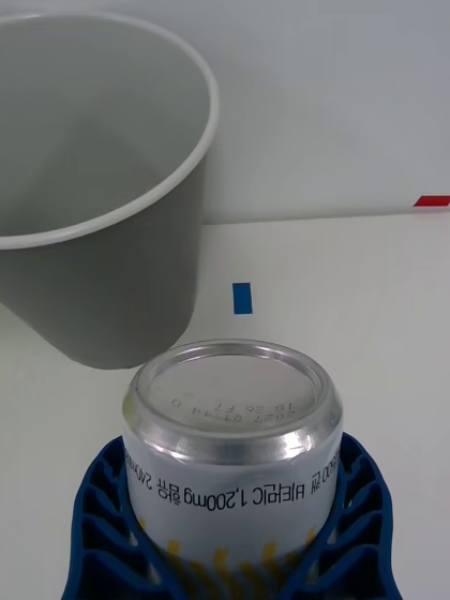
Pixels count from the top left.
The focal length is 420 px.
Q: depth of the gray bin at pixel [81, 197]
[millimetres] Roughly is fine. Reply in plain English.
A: The gray bin at pixel [81, 197] sits about 421 millimetres away.
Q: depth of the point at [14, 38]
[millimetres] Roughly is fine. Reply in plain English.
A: The point at [14, 38] sits about 292 millimetres away.
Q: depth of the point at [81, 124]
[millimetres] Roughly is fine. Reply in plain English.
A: The point at [81, 124] sits about 357 millimetres away.
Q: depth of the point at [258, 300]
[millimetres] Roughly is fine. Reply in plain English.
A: The point at [258, 300] sits about 444 millimetres away.
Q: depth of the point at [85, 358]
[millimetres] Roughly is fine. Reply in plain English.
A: The point at [85, 358] sits about 379 millimetres away.
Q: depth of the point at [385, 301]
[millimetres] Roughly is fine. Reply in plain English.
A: The point at [385, 301] sits about 445 millimetres away.
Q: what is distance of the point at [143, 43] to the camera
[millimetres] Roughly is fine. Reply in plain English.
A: It's roughly 294 millimetres from the lens.
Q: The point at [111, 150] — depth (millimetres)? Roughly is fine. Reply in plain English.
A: 383 millimetres or so.
